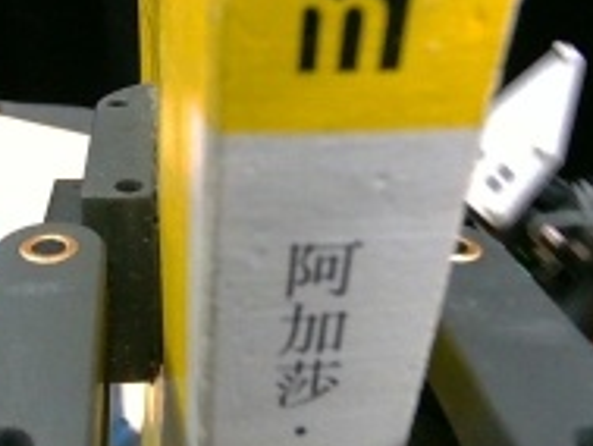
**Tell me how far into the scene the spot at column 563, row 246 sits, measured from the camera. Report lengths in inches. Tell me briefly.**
Maybe 13.1 inches.

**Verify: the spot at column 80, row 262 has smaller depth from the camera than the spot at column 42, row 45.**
yes

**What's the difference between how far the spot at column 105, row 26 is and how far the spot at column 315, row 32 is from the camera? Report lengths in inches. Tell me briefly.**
By about 55.5 inches.

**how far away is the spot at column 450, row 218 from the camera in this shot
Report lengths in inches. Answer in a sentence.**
The spot at column 450, row 218 sits about 2.1 inches away.

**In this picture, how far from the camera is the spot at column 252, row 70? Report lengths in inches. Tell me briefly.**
1.7 inches or so.

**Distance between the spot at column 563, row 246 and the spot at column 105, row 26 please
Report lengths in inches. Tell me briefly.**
~52.0 inches

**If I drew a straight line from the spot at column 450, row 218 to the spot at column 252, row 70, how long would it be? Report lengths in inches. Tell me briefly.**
0.8 inches

